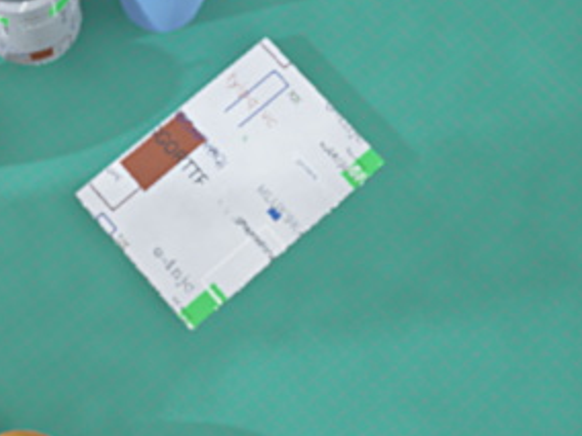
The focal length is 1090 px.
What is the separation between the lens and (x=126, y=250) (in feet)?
2.329

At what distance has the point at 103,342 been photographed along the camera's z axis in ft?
2.317

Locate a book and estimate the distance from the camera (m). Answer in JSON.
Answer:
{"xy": [228, 183], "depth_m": 0.729}

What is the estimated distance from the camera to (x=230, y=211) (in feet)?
2.378

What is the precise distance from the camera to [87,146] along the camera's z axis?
73.1 centimetres

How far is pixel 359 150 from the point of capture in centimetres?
74.6

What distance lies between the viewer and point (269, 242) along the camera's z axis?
0.724 metres
